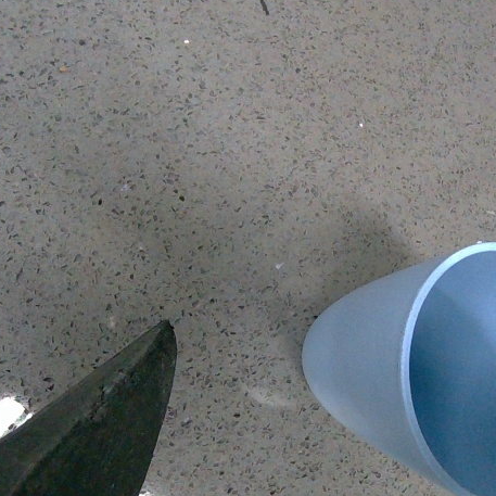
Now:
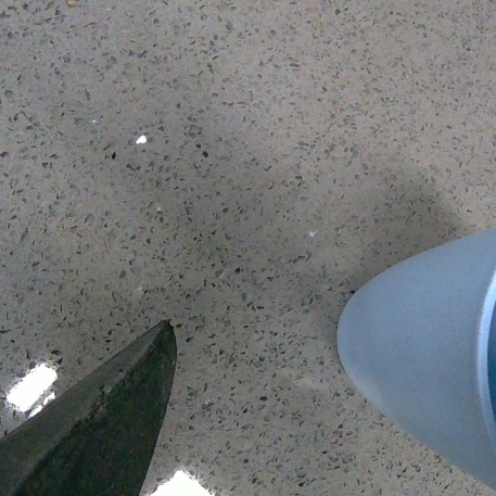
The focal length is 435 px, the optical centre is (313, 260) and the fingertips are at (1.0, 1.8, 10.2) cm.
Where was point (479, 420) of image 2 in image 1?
[407, 426]
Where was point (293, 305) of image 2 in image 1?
[262, 330]
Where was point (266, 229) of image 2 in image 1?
[237, 263]
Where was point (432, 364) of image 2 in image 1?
[373, 381]
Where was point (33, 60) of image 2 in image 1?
[27, 119]
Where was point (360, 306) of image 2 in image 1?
[321, 330]
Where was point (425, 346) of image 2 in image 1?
[369, 366]
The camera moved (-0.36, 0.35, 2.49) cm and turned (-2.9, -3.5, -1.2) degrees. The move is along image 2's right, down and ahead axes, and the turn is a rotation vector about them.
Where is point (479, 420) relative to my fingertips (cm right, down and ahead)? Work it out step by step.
Same point in image 1: (407, 426)
Lens distortion: small
With the camera's turn undone = (407, 426) rotated by (2.9, 3.5, 1.2) degrees = (430, 406)
Parallax in x = 430 - 479 = -49 px
Pixels from centre = 430 - 313 = 117 px
Depth = (focal length * move right - pixels from centre * move ahead) / parallax = (435 * (-0.36) - 117 * 2.49) / (-49) = (-156.6 - 291.33) / (-49) = -447.93 / (-49) = 9.1 cm
Right of the camera = (x - centre x) * depth / focal length = (479 - 313) * 9.1 / 435 = 3.5 cm
Down from the camera = (y - centre y) * depth / focal length = (420 - 260) * 9.1 / 435 = 3.3 cm
Offset = (right, down, depth) - fingertips = (3.5, 3.3, 9.1) - (1.0, 1.8, 10.2) = (2.5, 1.5, -1.1) cm
Between the fingers? maybe
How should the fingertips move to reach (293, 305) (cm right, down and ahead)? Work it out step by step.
Same point in image 1: (262, 330)
Lens distortion: small
With the camera's turn undone = (262, 330) rotated by (2.9, 3.5, 1.2) degrees = (288, 306)
Parallax in x = 288 - 293 = -5 px, too small to triangulate
Depth ≈ 18.3 cm
Right of the camera = (x - centre x) * depth / focal length = (293 - 313) * 18.3 / 435 = -0.8 cm
Down from the camera = (y - centre y) * depth / focal length = (305 - 260) * 18.3 / 435 = 1.9 cm
Offset = (right, down, depth) - fingertips = (-0.8, 1.9, 18.3) - (1.0, 1.8, 10.2) = (-1.8, 0.1, 8.1) cm
Between the fingers? no
